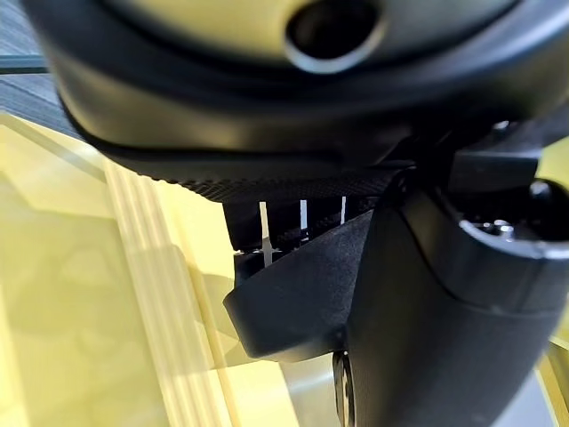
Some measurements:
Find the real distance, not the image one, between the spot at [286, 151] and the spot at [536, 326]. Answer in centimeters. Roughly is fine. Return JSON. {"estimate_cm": 7}
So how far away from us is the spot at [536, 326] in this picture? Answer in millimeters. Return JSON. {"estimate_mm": 63}
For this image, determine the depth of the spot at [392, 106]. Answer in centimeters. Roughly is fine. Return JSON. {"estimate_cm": 5}
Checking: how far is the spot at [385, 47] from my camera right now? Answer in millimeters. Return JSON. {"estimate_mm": 47}
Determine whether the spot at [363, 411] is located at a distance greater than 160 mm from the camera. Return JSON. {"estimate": false}
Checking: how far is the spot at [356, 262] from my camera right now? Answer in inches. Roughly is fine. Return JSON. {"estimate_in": 4}
